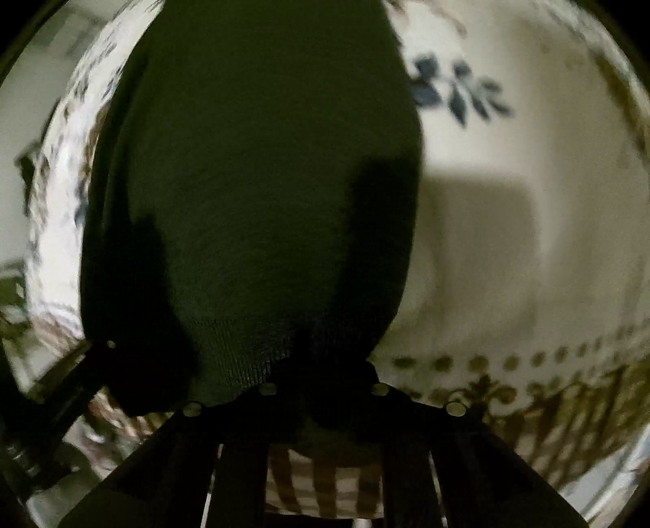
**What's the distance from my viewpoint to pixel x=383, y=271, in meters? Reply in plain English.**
From the lens, pixel x=383, y=271 is about 0.091 meters away.

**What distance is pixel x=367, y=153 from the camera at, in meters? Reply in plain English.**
Pixel x=367, y=153 lies at roughly 0.084 meters from the camera.

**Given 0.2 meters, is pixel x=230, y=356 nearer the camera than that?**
Yes.

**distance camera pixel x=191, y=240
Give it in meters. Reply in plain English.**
Pixel x=191, y=240 appears at a camera distance of 0.103 meters.

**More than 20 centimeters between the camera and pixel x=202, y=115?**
No.

